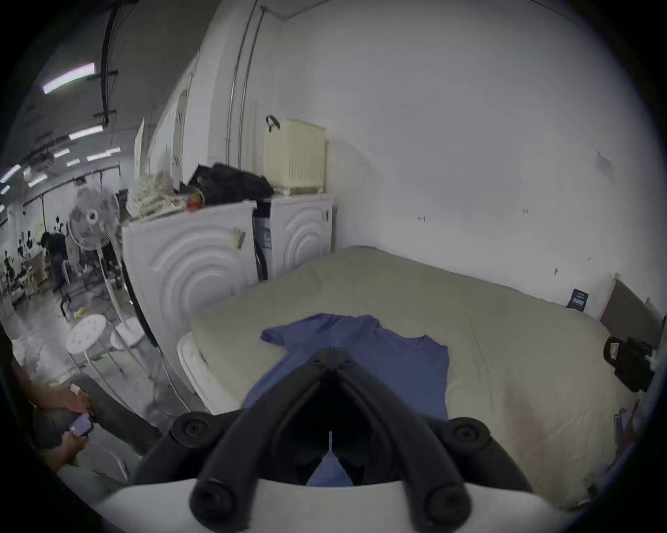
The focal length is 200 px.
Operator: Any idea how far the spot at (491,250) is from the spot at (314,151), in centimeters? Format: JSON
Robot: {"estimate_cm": 128.4}
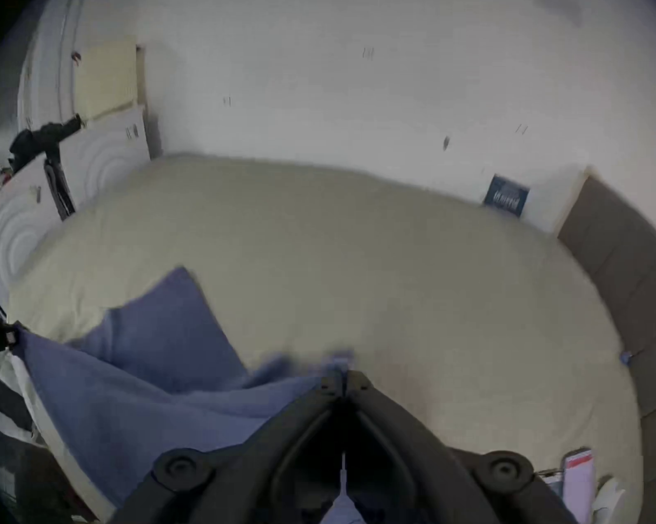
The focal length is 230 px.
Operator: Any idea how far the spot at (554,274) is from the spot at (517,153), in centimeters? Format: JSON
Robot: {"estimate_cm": 48.1}
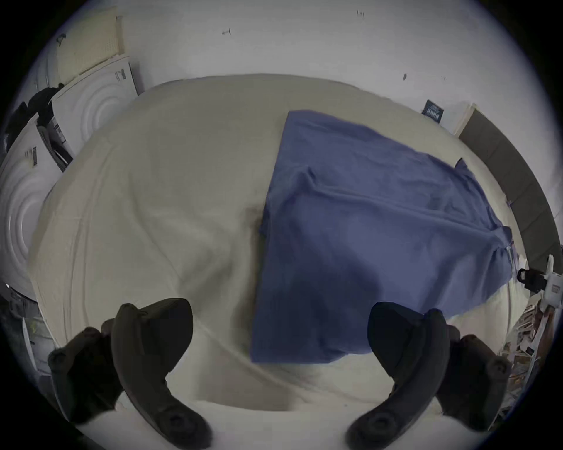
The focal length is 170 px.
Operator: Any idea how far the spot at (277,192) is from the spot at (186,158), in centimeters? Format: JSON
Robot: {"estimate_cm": 14.4}
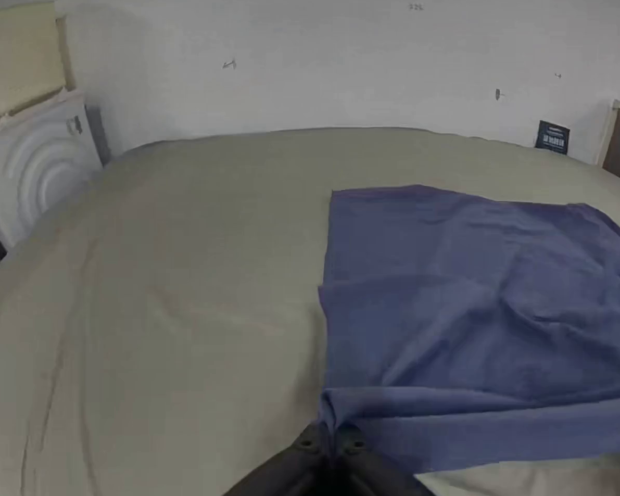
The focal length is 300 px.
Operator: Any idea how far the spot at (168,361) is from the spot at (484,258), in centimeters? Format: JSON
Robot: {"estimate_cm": 35.0}
